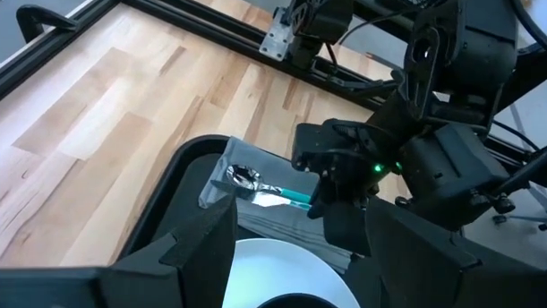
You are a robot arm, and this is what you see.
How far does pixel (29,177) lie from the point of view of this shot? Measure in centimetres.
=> 34.5 cm
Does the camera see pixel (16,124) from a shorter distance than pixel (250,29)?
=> Yes
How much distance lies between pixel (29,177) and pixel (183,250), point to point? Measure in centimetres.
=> 39.0 cm
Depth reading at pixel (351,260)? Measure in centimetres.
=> 41.4 cm
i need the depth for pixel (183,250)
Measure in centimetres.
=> 6.5 cm
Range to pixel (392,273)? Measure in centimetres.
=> 8.5 cm
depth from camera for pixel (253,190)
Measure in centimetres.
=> 41.8 cm
